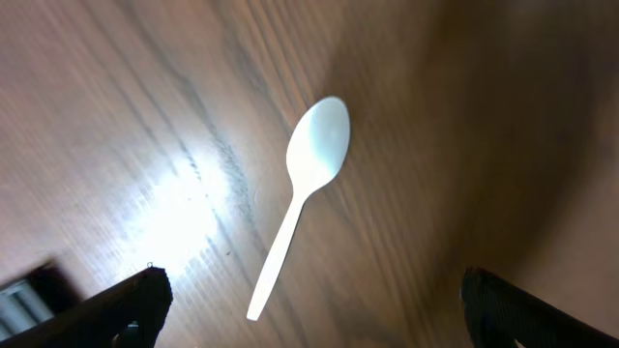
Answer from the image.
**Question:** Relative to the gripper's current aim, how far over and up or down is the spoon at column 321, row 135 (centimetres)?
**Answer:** right 0.7, then up 0.3

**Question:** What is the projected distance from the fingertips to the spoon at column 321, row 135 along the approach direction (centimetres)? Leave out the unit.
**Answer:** 12.8

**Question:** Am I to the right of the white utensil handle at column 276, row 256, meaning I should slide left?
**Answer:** Yes.

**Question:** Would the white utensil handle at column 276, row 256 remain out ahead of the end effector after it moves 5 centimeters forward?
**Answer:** Yes.

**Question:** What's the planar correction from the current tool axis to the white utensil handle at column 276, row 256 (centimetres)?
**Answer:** left 2.5, then down 8.1

